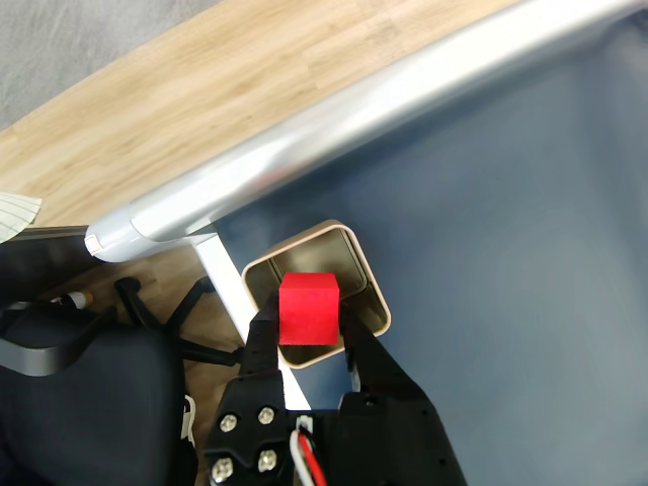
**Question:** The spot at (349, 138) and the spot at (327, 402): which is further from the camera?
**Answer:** spot at (327, 402)

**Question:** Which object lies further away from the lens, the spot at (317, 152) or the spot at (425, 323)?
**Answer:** spot at (425, 323)

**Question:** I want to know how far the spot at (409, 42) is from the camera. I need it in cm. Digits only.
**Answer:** 83.8

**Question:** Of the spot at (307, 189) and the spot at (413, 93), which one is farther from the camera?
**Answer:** spot at (307, 189)

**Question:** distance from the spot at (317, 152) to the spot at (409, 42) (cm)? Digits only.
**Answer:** 100.7

